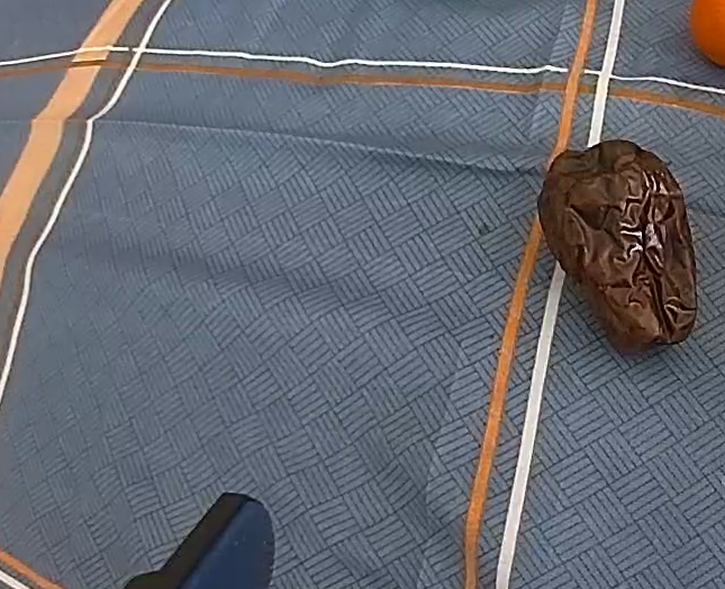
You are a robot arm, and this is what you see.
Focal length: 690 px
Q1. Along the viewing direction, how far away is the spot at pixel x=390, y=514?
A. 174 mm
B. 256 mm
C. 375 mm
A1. A

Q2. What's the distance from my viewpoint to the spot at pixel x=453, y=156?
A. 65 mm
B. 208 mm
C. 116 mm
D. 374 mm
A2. B

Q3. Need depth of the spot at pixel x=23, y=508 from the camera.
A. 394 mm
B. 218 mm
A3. B

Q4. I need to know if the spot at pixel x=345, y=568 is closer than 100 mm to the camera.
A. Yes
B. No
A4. B

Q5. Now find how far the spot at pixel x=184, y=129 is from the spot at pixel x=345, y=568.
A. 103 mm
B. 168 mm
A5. B

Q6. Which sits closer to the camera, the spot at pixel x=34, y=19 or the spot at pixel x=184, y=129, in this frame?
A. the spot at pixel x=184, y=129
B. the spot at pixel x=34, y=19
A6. A

